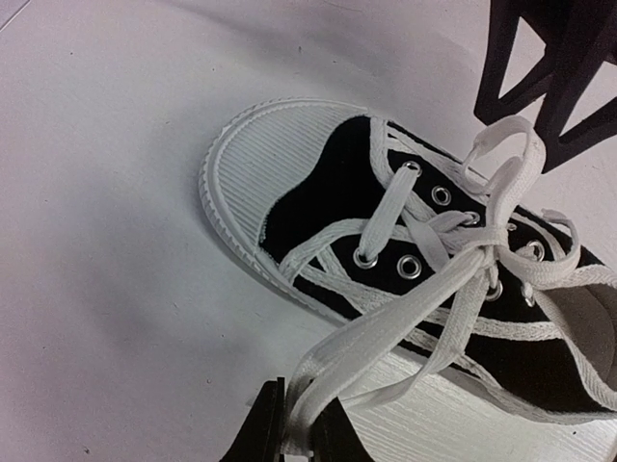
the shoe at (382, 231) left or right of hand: right
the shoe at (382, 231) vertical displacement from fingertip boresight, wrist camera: 3 cm up
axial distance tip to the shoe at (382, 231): 4 cm
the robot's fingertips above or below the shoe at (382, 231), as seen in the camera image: below
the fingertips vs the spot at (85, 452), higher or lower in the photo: higher
